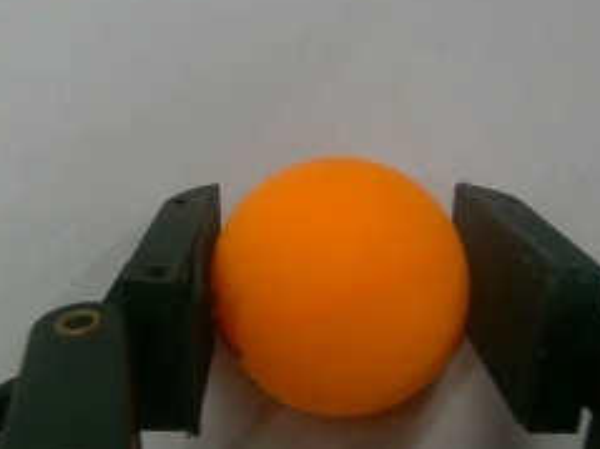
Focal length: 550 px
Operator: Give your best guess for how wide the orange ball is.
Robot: 38 mm
